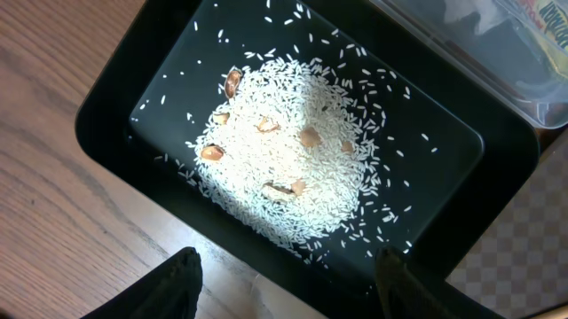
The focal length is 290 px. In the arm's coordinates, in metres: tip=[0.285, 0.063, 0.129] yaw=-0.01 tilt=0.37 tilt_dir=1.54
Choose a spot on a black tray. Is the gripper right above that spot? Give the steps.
Black tray: pixel (466, 177)
Where the gripper would land: (283, 187)
Gap right in the picture: about 0.147 m
Gap up in the picture: about 0.009 m
Picture right, in the arm's axes = (cos(yaw), sin(yaw)) = (cos(-0.01), sin(-0.01)) = (1.000, -0.010)
Picture up, in the arm's axes = (-sin(yaw), cos(yaw)) = (0.010, 1.000)
Move = gap right * picture right + gap up * picture up = 0.147 * (1.000, -0.010) + 0.009 * (0.010, 1.000) = (0.147, 0.008) m
Target = tip + move = (0.285, 0.063) + (0.147, 0.008) = (0.432, 0.071) m
Distance to move = sqrt(0.147^2 + 0.008^2) = 0.147 m
Lined up (within 0.02 m)? 0.147 >= 0.02, so no
